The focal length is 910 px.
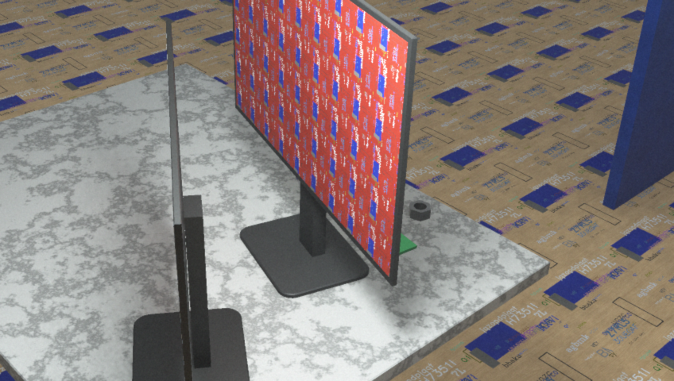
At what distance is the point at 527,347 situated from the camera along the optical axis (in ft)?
8.230

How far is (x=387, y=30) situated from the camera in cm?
116.4

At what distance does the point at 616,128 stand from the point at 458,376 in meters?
1.641

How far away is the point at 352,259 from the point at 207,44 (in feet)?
9.166

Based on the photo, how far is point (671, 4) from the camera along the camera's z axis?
2.767m

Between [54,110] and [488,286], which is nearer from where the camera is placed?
[488,286]

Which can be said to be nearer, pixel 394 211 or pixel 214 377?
pixel 394 211

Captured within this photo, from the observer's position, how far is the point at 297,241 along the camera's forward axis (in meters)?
1.643

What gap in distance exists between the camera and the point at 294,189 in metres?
1.813

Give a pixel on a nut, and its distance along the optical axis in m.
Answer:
[420, 210], 1.724 m

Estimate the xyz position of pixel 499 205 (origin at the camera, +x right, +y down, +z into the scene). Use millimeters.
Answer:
(556, 50, 3121)

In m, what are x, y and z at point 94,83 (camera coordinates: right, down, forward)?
(-1.016, -0.447, 3.821)

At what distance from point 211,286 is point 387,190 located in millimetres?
428

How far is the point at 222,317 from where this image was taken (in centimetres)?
145.9

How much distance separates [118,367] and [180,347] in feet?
0.315

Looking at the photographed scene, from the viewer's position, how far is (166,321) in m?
1.447

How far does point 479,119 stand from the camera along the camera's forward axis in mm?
3659

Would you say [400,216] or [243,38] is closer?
[400,216]
